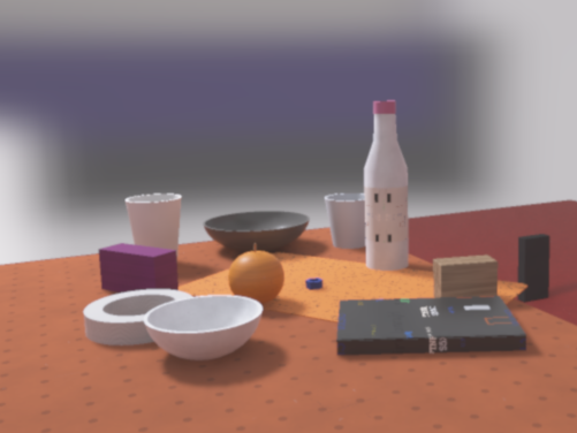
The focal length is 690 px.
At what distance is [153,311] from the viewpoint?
0.700 meters

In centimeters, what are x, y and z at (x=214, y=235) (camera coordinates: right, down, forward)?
(-11.1, 2.9, 106.8)

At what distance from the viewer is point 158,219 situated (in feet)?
3.272

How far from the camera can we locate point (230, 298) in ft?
2.402

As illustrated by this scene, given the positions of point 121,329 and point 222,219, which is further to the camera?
point 222,219

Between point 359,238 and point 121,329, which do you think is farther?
point 359,238

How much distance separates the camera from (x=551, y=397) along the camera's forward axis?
541 millimetres

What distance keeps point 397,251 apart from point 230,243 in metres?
0.266

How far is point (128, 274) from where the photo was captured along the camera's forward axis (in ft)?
2.913

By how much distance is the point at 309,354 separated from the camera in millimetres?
666

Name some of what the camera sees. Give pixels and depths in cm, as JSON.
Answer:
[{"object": "block", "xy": [137, 268], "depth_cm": 87.6}, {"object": "book", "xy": [427, 326], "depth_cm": 67.2}, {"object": "cup", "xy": [154, 220], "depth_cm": 99.7}]

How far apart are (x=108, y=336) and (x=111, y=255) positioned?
0.197 m

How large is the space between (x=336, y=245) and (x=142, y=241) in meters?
0.297

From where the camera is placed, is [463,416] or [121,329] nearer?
[463,416]

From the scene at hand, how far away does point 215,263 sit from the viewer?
1035 millimetres

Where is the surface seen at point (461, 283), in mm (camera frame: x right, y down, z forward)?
(199, 78, 780)

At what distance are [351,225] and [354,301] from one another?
1.045ft

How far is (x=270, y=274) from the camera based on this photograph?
2.617 ft
